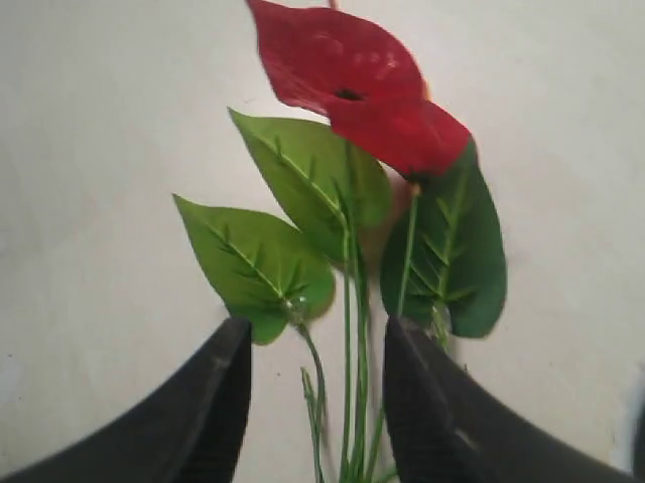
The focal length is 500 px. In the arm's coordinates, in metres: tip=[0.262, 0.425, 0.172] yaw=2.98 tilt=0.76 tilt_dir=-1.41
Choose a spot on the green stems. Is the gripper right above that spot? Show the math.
Green stems: pixel (362, 393)
Going straight down, the gripper lands at: (406, 385)
Error right in the picture ≈ -0.025 m
Error up in the picture ≈ -0.005 m
Picture right, in the arm's axes = (cos(yaw), sin(yaw)) = (cos(2.98), sin(2.98)) = (-0.987, 0.161)
Picture up, in the arm's axes = (-sin(yaw), cos(yaw)) = (-0.161, -0.987)
Move = error right × picture right + error up × picture up = -0.025 × (-0.987, 0.161) + (-0.005) × (-0.161, -0.987) = (0.025, 0.001) m
New position = tip + move = (0.262, 0.425) + (0.025, 0.001) = (0.287, 0.426) m
Distance to move = √(0.025² + 0.001²) = 0.025 m
Lined up (within 0.02 m)? 0.025 ≥ 0.02, so no
